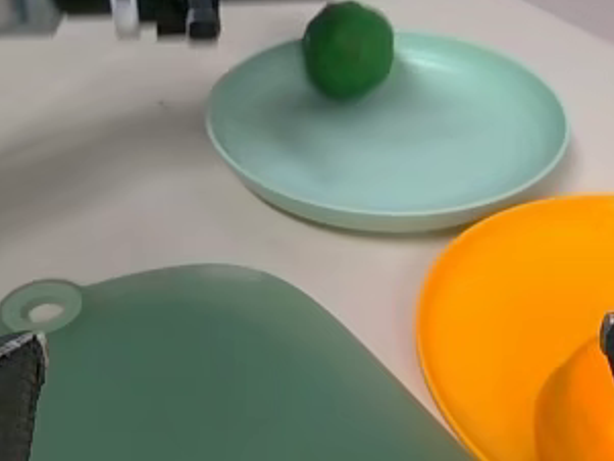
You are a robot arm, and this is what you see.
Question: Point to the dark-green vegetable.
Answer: (347, 47)

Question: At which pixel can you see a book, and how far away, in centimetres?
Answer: There isn't a book in this view.

